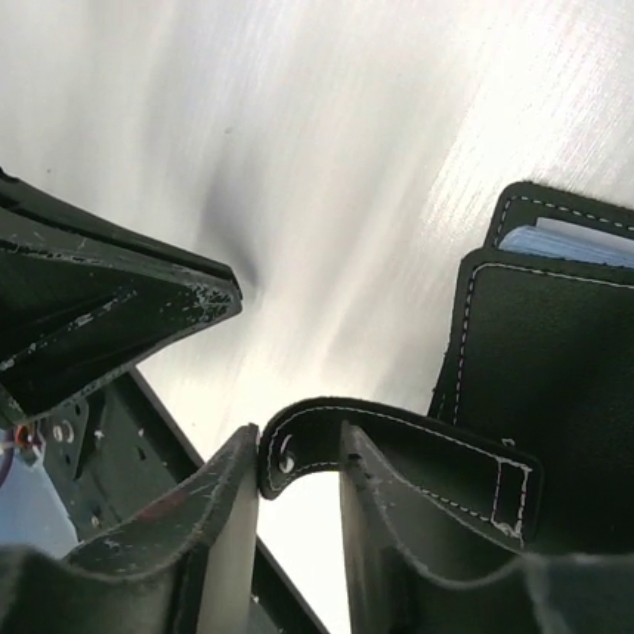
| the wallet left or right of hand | right |
